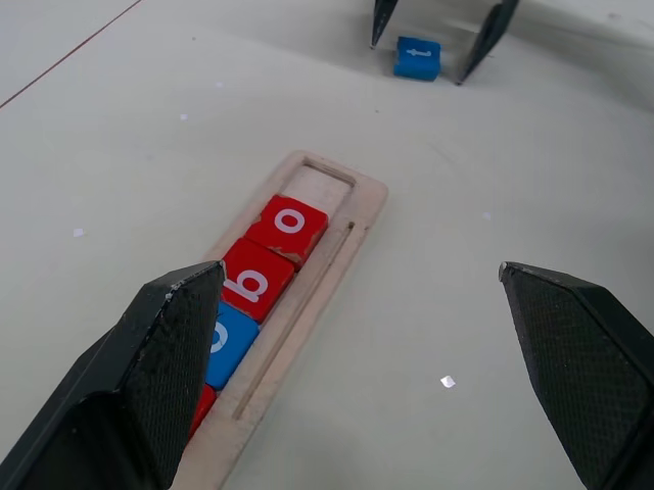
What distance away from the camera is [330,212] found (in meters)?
0.208

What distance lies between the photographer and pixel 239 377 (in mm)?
164

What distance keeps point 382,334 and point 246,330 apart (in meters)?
0.059

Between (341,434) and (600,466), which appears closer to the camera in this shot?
(600,466)

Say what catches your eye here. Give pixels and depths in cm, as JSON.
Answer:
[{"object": "wooden tray", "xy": [359, 203], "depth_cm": 21.0}]

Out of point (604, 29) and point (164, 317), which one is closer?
point (164, 317)

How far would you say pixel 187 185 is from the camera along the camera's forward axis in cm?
21.5

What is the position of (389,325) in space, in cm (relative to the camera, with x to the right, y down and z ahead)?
(2.8, 3.5, 18.1)

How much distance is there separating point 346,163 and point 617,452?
0.189m

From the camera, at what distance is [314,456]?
0.493 ft

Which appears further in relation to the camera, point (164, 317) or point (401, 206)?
point (401, 206)

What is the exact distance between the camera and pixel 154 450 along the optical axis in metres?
0.064

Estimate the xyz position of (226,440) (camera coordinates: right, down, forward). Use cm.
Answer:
(-3.8, 7.3, 15.0)

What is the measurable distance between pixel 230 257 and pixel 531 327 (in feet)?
0.440

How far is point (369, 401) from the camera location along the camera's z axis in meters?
0.163

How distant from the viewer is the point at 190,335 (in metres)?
0.079

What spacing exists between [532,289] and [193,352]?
7.3 cm

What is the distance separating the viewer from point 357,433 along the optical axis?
156mm
